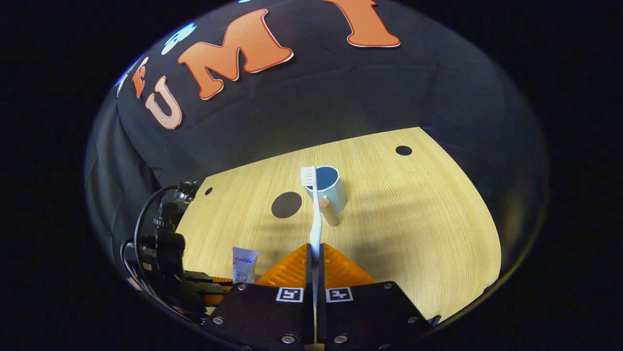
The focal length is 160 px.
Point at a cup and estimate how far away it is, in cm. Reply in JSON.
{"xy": [327, 174], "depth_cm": 35.5}
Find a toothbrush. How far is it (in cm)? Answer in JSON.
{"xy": [308, 171], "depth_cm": 16.8}
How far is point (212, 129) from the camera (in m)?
0.510
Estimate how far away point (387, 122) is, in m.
0.481
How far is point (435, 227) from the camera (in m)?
0.230
